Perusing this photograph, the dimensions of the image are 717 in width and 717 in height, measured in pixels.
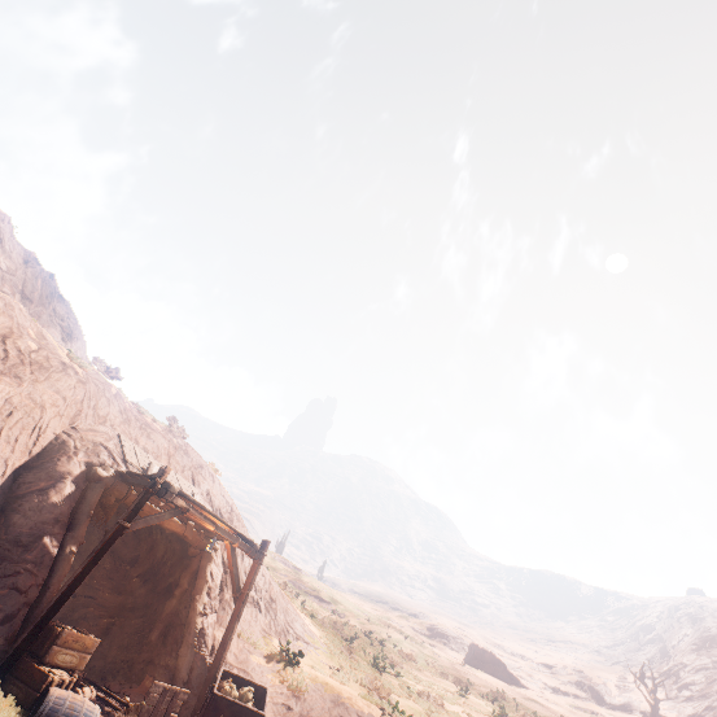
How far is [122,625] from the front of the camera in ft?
49.2

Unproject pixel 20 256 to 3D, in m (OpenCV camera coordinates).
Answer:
(-29.61, -9.02, 36.58)

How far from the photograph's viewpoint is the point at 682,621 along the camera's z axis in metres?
69.1

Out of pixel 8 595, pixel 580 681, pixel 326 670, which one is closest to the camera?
pixel 8 595

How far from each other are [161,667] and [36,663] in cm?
515

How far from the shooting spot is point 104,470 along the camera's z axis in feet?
39.9

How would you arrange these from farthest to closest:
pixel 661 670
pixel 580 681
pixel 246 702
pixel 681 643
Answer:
pixel 681 643
pixel 661 670
pixel 580 681
pixel 246 702

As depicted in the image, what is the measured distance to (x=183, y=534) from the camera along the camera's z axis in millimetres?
13875

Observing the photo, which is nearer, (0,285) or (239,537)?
(239,537)

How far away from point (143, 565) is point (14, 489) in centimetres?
585

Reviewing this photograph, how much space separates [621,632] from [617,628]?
2.48 metres

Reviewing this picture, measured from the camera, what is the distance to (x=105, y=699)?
390 inches

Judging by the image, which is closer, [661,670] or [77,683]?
[77,683]

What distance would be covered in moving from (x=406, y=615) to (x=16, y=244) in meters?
68.8

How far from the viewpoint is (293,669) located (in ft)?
46.5

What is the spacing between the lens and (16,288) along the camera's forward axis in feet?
115

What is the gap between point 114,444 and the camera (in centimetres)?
1331

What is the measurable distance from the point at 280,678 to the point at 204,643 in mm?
2667

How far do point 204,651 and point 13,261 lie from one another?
1468 inches

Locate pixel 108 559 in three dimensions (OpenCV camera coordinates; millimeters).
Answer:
(-9696, 7774, 16588)

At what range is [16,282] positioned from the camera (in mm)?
35279

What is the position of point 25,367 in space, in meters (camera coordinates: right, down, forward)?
(-9.75, 0.25, 12.35)

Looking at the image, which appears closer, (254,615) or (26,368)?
(26,368)
